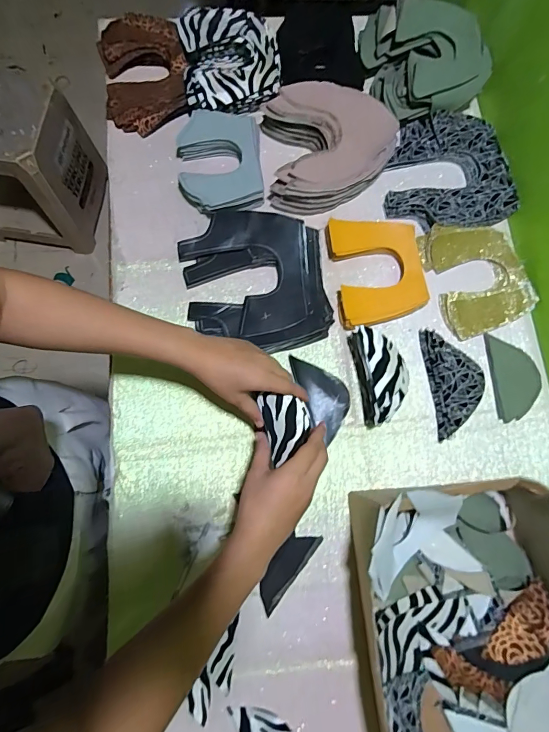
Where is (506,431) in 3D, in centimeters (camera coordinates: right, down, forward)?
(30.9, 8.5, 56.0)

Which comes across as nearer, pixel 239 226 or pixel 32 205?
pixel 239 226

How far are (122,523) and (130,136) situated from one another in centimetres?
55.7

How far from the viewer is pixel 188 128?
0.56m

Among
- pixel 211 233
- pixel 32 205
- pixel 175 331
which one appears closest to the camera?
pixel 175 331

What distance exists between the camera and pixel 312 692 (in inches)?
18.72

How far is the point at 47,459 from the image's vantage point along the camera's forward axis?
371mm

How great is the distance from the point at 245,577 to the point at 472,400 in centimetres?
37.5

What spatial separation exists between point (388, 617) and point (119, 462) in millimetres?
354

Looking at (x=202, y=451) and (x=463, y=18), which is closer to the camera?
(x=202, y=451)

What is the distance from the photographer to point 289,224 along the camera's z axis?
53.9 centimetres

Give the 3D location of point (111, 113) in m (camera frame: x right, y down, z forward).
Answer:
(-0.251, -0.387, 0.569)

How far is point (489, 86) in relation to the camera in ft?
2.08

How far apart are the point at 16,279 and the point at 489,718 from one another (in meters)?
0.64

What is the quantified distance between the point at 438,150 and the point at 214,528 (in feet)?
2.10

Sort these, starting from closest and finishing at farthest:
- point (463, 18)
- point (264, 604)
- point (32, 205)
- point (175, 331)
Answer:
1. point (175, 331)
2. point (264, 604)
3. point (463, 18)
4. point (32, 205)

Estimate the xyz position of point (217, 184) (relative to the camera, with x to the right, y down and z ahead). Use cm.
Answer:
(-8.4, -26.2, 54.8)

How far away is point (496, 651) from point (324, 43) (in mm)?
852

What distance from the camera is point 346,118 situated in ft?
1.87

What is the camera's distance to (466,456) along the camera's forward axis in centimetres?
54.9

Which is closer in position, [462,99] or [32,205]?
[462,99]

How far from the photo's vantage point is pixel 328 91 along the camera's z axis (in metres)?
0.57

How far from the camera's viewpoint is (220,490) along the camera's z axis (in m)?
0.51
